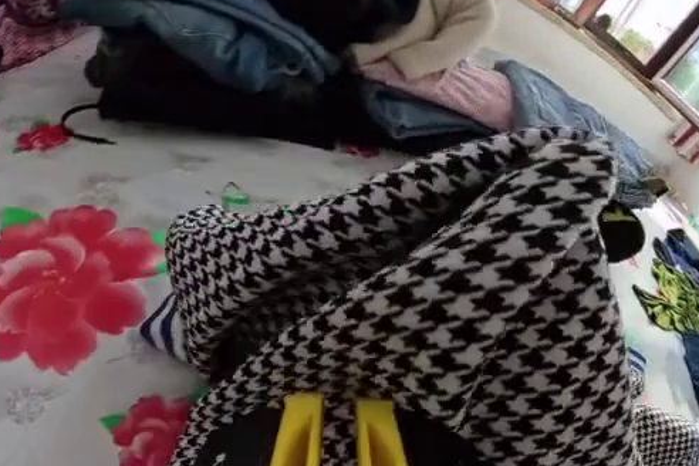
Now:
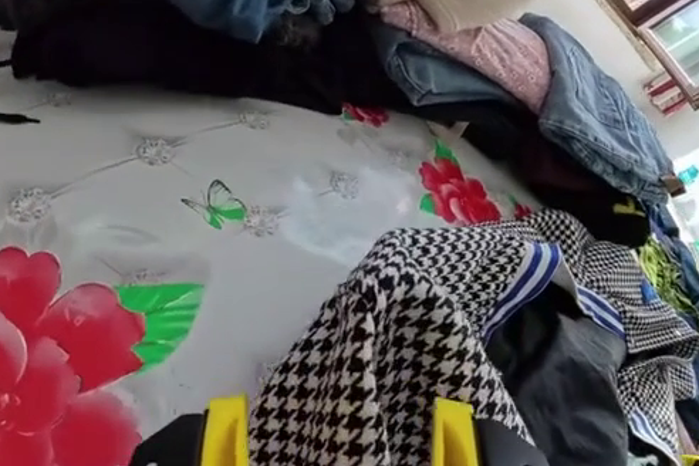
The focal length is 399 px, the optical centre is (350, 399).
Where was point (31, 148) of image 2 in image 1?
[108, 156]
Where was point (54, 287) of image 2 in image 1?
[111, 227]
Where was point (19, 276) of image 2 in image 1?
[89, 219]
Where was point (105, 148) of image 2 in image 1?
[159, 161]
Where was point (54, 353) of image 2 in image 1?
[102, 259]
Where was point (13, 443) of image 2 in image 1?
[59, 304]
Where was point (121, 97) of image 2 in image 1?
[173, 134]
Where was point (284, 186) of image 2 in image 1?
[281, 189]
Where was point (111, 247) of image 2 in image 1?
[152, 212]
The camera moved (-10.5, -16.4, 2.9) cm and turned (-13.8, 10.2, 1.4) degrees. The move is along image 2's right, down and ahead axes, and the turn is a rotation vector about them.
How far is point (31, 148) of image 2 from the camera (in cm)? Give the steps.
Match in image 1: (108, 156)
Lens distortion: too large to triangulate
Depth by eye ≈ 21.4 cm
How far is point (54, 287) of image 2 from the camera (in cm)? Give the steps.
Match in image 1: (111, 227)
Lens distortion: too large to triangulate
Depth by eye ≈ 21.4 cm
